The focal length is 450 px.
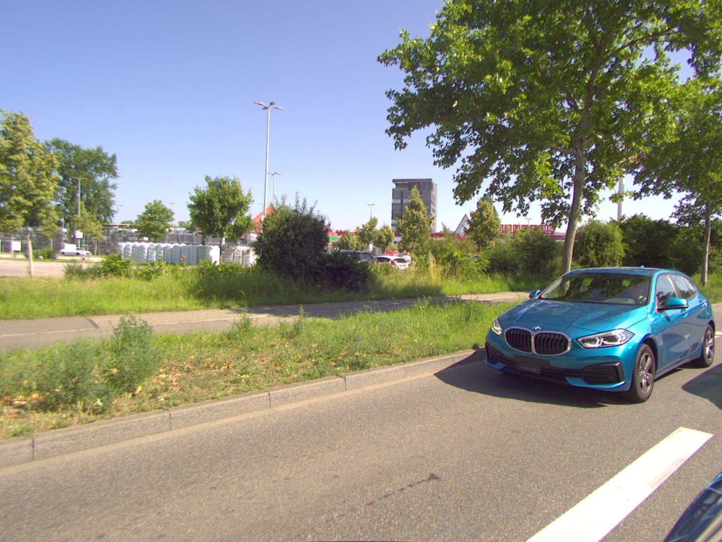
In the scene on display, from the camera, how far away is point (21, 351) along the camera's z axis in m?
6.34

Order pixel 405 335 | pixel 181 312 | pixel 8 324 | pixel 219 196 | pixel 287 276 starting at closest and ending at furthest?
pixel 405 335
pixel 8 324
pixel 181 312
pixel 287 276
pixel 219 196

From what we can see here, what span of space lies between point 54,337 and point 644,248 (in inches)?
1457

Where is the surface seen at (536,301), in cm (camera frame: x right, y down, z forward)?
(236, 40, 604)

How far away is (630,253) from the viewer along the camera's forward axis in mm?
32851

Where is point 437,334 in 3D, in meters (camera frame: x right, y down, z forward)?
(1.36, 1.08, 8.00)

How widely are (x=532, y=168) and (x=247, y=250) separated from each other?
10.6 m

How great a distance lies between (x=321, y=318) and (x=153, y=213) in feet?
180

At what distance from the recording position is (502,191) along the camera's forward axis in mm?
14687

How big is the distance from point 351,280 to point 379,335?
9705mm

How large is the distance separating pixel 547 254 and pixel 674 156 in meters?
7.87

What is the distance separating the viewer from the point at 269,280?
15.1m

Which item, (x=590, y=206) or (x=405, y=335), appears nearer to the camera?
(x=405, y=335)

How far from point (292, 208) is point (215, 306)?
5666 millimetres

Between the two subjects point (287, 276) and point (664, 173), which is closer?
point (287, 276)

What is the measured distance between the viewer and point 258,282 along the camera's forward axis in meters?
14.9

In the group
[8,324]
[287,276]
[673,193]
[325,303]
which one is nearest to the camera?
[8,324]

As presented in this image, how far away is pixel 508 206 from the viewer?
16643mm

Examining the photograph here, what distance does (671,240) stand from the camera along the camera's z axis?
34.3 metres

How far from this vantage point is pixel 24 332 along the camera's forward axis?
832 cm

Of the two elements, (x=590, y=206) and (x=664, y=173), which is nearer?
(x=590, y=206)

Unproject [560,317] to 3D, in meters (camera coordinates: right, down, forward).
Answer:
(2.29, 0.51, 5.15)

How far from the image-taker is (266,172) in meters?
35.1
